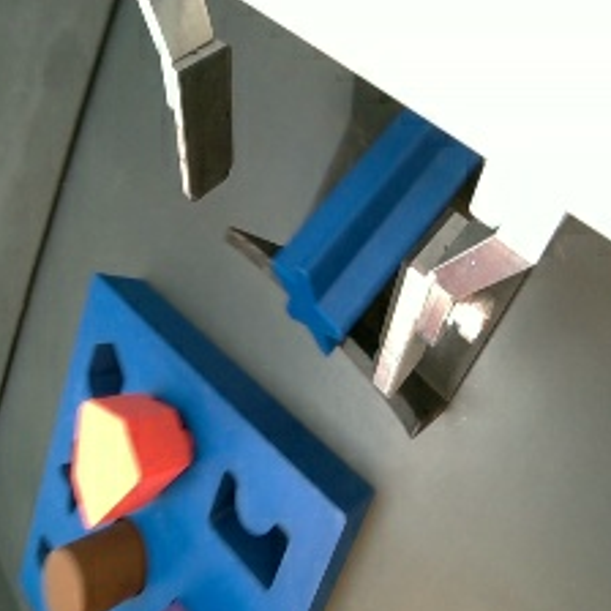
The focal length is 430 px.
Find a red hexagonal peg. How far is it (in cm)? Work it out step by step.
Location: (129, 448)
Endpoints: (73, 468), (188, 435)
Span in the image = √((188 − 73)² + (468 − 435)²) = 120 px
Real span ≈ 6.9 cm
Distance from the camera = focal length × real span / span in the image = 430 × 6.9 / 120 = 24.7 cm
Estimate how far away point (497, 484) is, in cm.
22.4
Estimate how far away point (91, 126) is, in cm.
40.0
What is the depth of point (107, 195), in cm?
38.8
